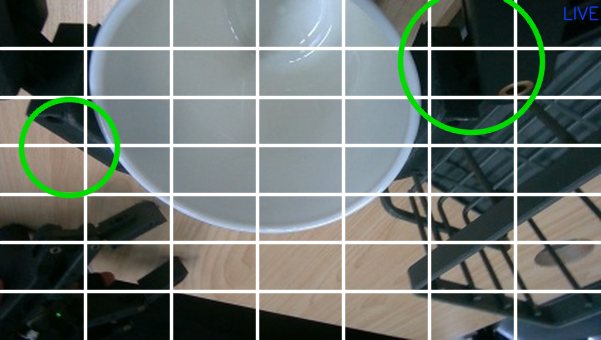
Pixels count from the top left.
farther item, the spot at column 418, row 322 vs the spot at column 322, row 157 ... The spot at column 418, row 322.
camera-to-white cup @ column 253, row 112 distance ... 11.1 centimeters.
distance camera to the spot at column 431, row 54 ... 7.0 centimeters.
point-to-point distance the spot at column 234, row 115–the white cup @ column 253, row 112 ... 0.8 centimeters.
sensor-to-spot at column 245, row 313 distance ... 113.9 centimeters.
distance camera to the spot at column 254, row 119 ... 10.9 centimeters.
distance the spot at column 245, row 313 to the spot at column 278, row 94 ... 118.3 centimeters.
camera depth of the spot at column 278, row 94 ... 11.9 centimeters.
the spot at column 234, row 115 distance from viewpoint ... 10.6 centimeters.
